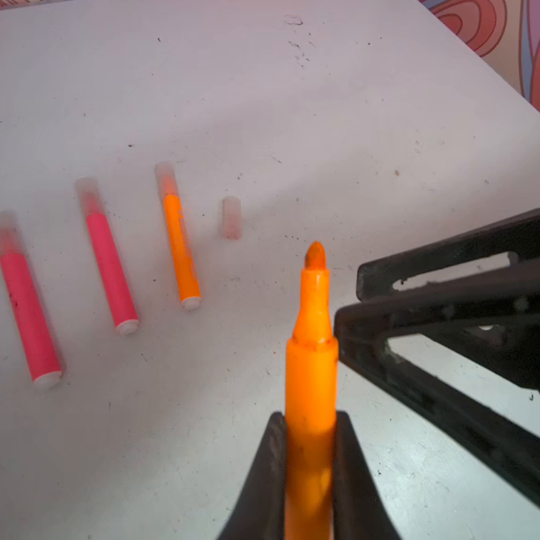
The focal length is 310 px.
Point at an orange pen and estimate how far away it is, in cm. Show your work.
Location: (310, 410)
Opposite edges: (285, 390), (336, 391)
Apparent span = √((336 − 285)² + (391 − 390)²) = 51 px
True span ≈ 1.4 cm
Distance from the camera = focal length × true span / apparent span = 310 × 1.4 / 51 = 8.5 cm
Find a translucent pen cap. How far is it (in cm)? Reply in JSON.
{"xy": [2, 222], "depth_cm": 24.7}
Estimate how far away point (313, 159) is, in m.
0.352
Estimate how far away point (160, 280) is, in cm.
25.9
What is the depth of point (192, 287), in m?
0.251
